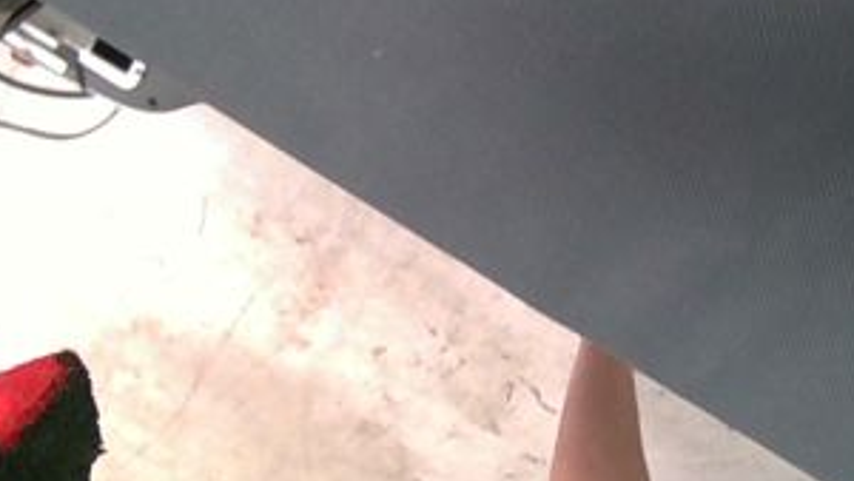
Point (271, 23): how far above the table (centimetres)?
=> Its height is 0.0 centimetres.
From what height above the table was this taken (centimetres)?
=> It's 17.2 centimetres up.
